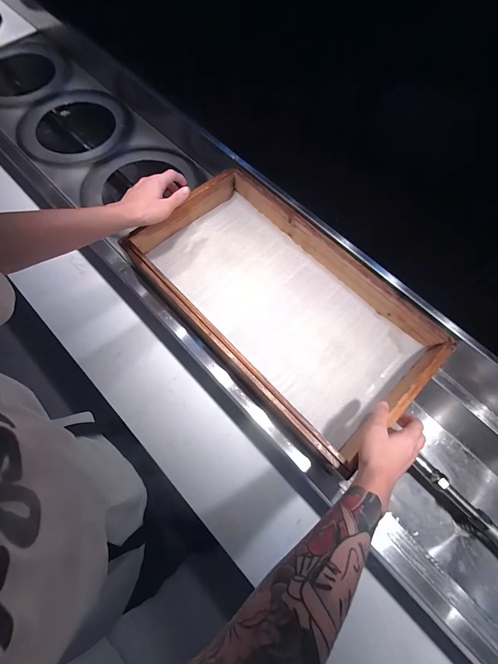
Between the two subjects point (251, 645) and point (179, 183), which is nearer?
point (251, 645)

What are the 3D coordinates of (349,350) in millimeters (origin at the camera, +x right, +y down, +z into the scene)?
(192, 35, 547)

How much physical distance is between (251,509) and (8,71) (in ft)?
4.632

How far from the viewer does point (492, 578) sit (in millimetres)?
556

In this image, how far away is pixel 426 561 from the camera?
45.4 cm

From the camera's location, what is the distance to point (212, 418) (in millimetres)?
627

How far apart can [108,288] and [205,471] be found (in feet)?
1.634

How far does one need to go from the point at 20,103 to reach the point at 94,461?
94.8 cm

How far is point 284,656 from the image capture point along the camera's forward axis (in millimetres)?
218

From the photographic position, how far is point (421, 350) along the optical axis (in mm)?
532

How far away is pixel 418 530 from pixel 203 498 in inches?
17.35

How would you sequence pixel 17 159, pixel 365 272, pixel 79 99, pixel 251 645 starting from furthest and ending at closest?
pixel 79 99 > pixel 17 159 > pixel 365 272 > pixel 251 645

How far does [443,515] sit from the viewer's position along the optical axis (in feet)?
1.955

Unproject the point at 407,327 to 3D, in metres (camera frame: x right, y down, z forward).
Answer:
(0.295, -0.009, 0.531)

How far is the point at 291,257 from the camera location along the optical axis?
2.042ft

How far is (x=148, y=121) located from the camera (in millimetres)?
793

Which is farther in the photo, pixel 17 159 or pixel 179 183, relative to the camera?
pixel 17 159

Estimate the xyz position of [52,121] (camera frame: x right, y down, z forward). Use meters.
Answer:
(-0.579, -0.620, 0.843)

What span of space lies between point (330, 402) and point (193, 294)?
341 millimetres

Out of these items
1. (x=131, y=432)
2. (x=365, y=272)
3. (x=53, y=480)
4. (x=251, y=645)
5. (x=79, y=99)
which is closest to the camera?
(x=251, y=645)

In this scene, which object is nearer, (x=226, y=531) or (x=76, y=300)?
(x=226, y=531)

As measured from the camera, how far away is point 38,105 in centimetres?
76.2

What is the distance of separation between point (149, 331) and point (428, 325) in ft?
1.905
